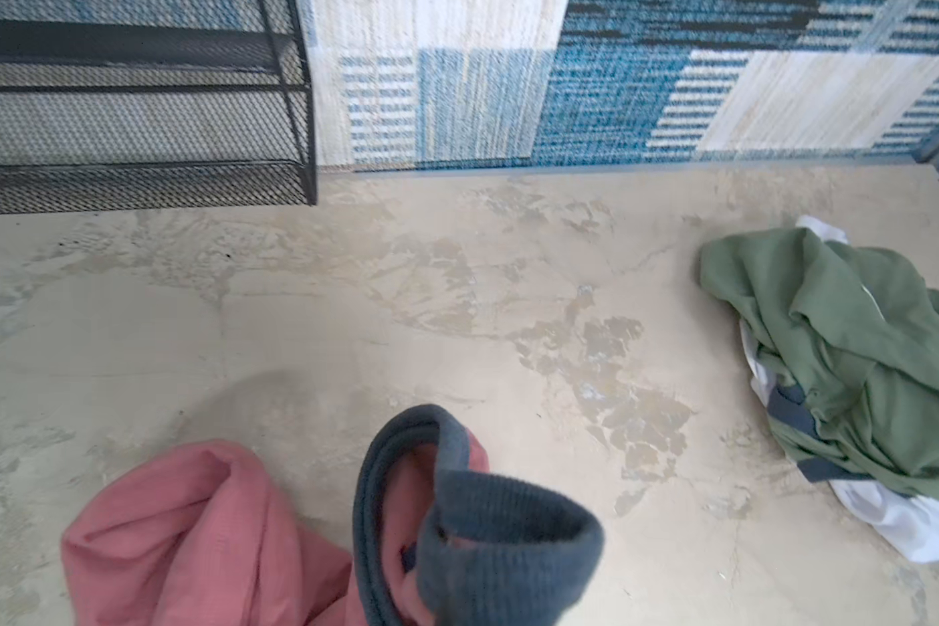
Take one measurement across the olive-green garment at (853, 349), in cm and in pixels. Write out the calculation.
Actual size: about 18.3 cm
Endpoints: (820, 457), (885, 249)
Size in the image = sqrt((885 - 820)^2 + (457 - 249)^2) = 218 px
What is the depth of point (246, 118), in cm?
39.0
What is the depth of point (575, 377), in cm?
40.1
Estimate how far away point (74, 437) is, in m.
0.336
